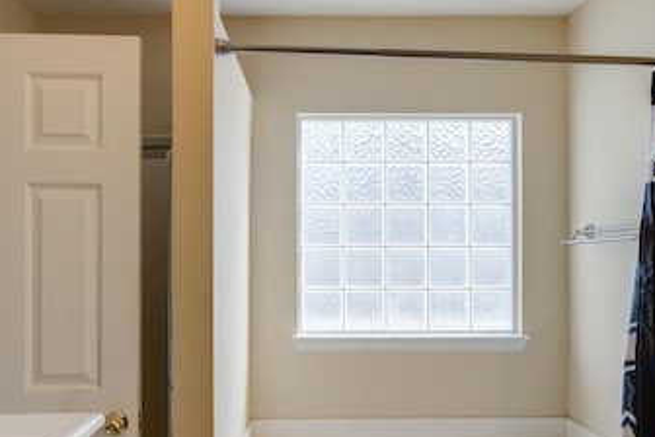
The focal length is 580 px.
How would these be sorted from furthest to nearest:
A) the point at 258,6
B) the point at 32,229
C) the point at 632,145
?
1. the point at 258,6
2. the point at 632,145
3. the point at 32,229

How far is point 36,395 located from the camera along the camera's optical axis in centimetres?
163

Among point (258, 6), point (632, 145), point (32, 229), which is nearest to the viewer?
point (32, 229)

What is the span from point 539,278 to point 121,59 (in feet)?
6.30

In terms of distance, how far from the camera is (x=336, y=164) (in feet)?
8.75

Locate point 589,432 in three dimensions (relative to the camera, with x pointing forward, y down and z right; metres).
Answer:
(2.36, 0.89, 1.08)

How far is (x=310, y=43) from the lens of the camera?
2.65 m

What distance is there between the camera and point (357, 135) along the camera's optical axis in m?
2.69

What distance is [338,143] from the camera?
268 cm

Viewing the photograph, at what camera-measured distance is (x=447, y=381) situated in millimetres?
2546

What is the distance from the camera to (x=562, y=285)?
2610 millimetres

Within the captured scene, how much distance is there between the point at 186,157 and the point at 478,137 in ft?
5.05

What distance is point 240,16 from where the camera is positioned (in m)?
2.64

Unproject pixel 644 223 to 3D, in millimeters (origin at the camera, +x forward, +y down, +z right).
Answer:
(1769, 21, 940)

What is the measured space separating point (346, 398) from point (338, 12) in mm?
1693

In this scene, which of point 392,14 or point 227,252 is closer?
point 227,252

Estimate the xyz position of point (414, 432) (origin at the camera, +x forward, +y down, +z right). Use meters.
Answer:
(2.51, 0.95, 0.38)

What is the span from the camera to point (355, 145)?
2.68 metres

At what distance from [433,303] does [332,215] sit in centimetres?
61

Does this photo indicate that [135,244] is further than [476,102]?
No

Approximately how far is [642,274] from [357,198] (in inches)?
49.0

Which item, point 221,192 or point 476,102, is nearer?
point 221,192

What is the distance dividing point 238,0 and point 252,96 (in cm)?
38
